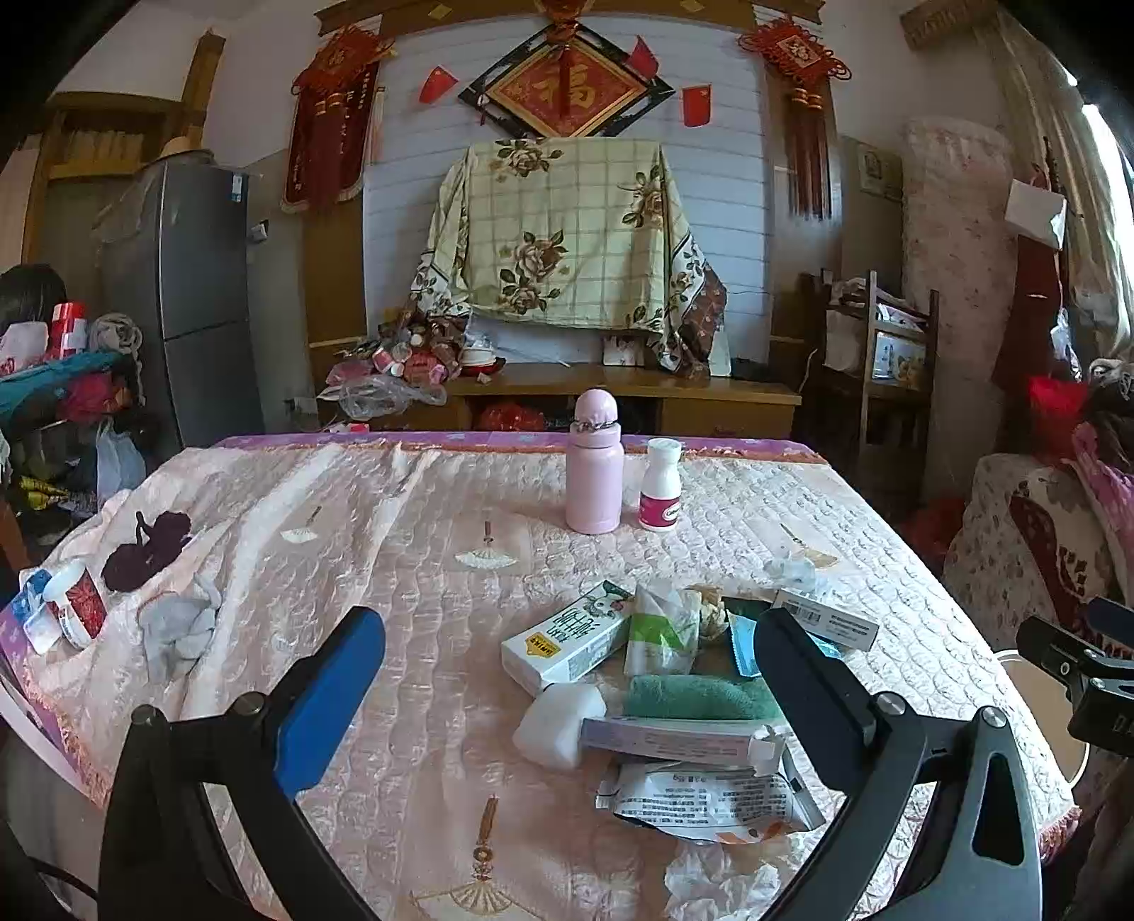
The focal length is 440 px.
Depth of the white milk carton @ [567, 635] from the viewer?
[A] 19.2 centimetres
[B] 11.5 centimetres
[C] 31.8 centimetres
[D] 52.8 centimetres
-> C
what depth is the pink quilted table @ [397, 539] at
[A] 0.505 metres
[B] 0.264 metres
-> A
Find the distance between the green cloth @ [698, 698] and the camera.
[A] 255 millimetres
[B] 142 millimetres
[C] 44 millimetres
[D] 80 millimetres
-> A
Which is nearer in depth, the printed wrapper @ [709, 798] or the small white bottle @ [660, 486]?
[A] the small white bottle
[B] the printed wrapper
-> B
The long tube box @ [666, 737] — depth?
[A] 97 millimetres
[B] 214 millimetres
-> B
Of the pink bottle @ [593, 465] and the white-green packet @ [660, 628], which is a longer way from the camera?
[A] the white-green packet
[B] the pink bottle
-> B
